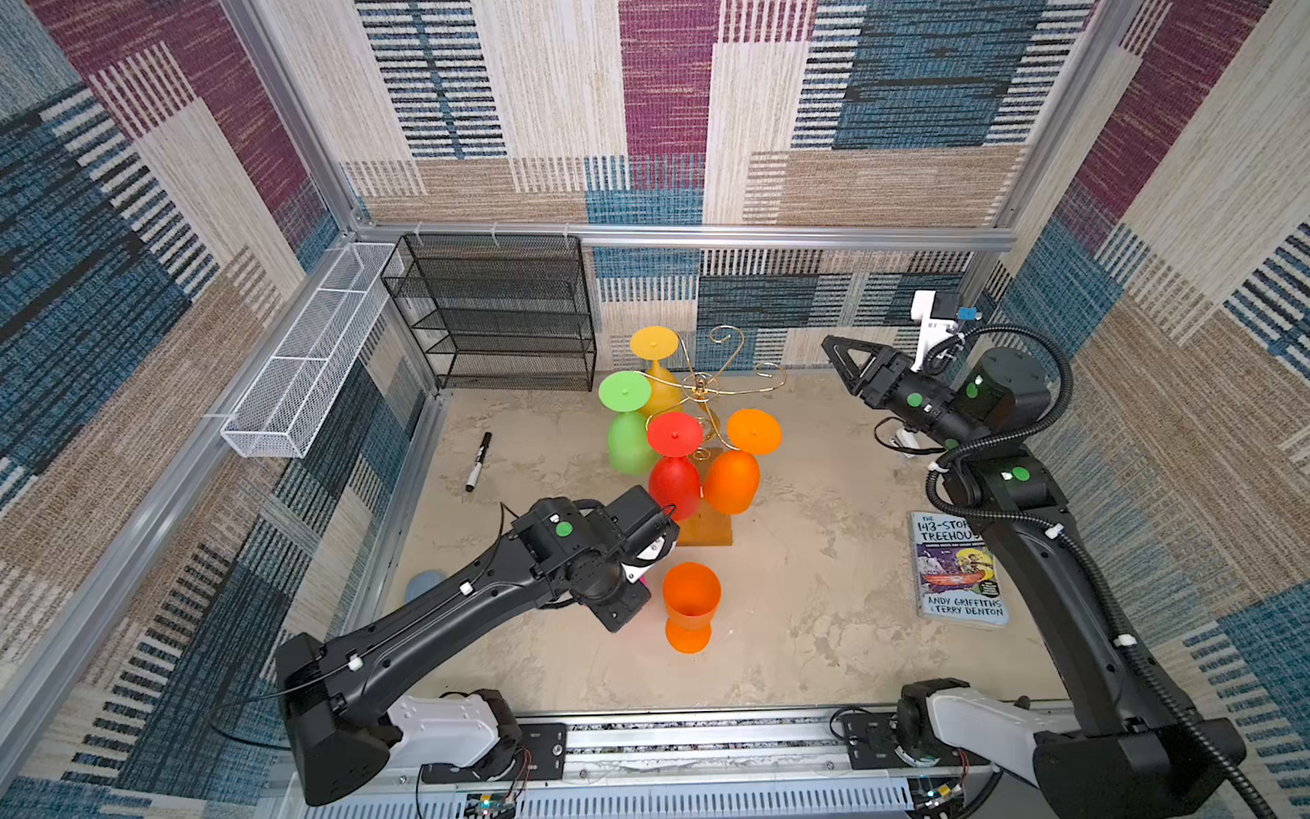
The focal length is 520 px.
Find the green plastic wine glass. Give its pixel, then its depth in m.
(624, 392), 0.742 m
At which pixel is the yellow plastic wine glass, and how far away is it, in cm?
(656, 343), 80.2 cm
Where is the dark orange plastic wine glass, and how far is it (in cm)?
(692, 593), 79.6 cm
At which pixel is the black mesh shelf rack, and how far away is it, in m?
(461, 297), 1.091 m
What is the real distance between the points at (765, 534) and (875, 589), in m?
0.207
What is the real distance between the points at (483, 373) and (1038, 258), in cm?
115.4
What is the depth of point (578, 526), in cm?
48.9
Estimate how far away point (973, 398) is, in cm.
50.8
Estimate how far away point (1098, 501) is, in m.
0.790
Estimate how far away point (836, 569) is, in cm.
93.4
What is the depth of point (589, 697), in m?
0.799
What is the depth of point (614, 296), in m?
1.110
